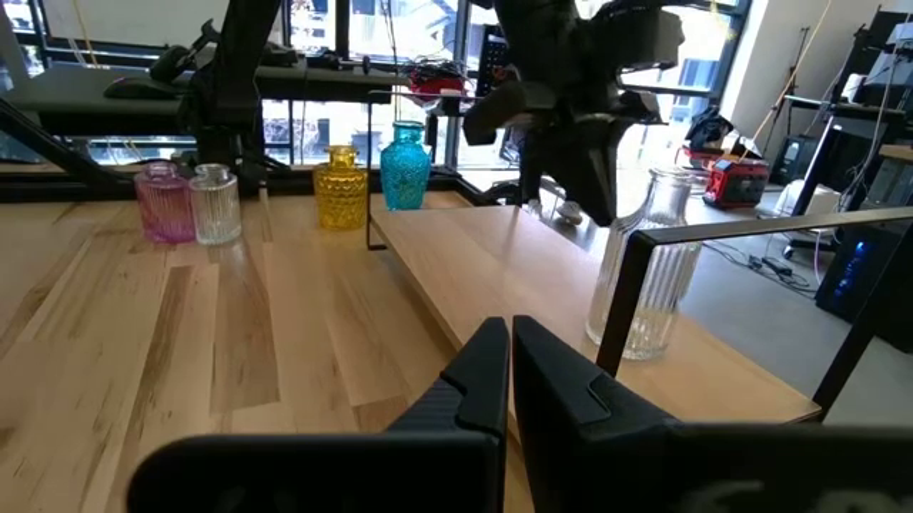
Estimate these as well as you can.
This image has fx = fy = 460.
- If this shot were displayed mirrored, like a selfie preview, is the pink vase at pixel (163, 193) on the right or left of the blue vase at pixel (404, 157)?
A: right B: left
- A
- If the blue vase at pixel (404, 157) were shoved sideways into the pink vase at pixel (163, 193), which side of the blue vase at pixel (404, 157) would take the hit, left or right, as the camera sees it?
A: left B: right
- A
